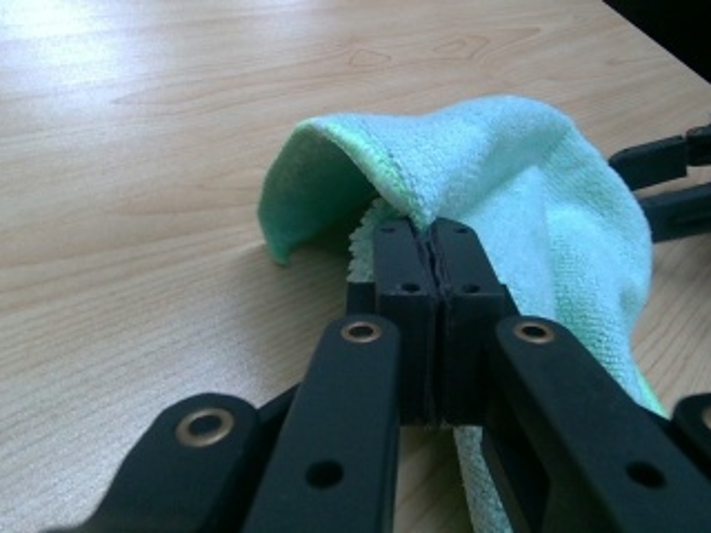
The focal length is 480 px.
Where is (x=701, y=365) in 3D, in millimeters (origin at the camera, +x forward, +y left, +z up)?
(211, -160, -46)

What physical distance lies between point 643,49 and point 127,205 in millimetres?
457

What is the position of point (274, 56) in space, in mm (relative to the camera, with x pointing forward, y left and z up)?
(254, 42, 109)

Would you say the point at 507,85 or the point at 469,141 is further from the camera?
the point at 507,85

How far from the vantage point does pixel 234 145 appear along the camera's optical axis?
210 mm

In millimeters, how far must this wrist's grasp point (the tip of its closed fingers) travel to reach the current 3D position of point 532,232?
64

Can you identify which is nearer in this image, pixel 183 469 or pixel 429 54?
pixel 183 469

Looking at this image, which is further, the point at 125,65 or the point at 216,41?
the point at 216,41

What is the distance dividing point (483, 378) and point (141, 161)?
163mm

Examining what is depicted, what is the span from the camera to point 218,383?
151 millimetres

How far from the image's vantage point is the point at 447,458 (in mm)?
155

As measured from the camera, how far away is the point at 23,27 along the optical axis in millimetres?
216

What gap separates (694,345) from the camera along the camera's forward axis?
0.218 meters

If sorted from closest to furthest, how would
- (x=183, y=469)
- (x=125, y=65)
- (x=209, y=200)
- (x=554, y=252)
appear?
(x=183, y=469)
(x=554, y=252)
(x=209, y=200)
(x=125, y=65)

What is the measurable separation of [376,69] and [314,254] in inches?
5.52

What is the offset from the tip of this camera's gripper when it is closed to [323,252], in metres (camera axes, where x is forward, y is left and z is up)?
(0.083, 0.025, 0.001)

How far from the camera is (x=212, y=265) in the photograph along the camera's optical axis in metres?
0.174

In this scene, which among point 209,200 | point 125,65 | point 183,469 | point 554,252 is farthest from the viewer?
point 125,65

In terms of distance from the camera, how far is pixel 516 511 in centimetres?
6.9

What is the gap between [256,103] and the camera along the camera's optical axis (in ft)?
0.754

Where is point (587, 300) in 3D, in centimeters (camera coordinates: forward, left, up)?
(15.0, -7.5, -1.1)

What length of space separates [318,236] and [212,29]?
0.138 meters

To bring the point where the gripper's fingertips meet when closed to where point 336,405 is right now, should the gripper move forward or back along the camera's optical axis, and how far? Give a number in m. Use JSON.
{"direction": "back", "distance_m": 0.046}

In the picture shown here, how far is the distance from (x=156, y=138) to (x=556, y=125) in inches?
6.16

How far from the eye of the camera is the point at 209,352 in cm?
15.6

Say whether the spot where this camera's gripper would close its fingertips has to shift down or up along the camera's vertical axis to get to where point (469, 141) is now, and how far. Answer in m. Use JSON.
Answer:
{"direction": "up", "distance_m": 0.031}

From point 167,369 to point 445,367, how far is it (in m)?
0.098
